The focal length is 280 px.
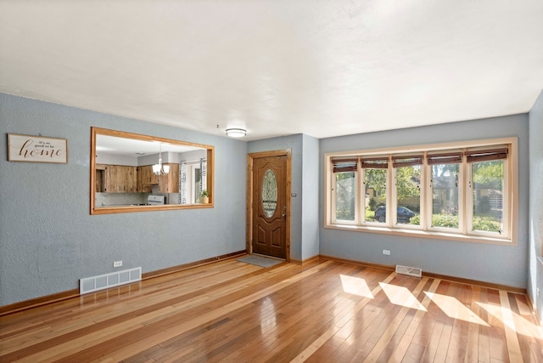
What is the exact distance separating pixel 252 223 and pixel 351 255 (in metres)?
2.21

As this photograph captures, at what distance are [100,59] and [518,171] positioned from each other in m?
5.28

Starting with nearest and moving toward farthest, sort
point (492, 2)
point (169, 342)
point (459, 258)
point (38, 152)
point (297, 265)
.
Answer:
1. point (492, 2)
2. point (169, 342)
3. point (38, 152)
4. point (459, 258)
5. point (297, 265)

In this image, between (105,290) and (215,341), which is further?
(105,290)

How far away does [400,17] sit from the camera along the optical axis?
177 cm

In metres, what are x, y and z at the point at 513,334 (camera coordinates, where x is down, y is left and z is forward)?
(1.55, -2.46, 2.89)

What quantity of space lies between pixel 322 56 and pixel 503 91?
228 cm

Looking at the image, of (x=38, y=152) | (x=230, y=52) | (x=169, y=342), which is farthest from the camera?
(x=38, y=152)

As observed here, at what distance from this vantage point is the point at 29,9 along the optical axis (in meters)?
1.74

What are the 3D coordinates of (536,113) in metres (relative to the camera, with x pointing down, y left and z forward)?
(-0.81, -3.17, 3.39)

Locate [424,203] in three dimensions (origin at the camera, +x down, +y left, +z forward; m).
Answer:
(0.39, -2.69, 4.98)

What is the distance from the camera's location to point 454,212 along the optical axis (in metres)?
4.73

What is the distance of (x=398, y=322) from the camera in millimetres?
3125

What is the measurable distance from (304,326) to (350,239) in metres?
2.85

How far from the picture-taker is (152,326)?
3.00m

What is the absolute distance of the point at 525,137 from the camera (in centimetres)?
399

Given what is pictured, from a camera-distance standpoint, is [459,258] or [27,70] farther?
[459,258]

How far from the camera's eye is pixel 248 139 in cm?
624

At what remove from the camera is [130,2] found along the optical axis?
5.46ft

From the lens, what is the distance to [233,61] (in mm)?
2436

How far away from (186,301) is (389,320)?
2471mm

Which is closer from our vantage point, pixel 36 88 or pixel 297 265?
pixel 36 88

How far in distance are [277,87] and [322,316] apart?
103 inches
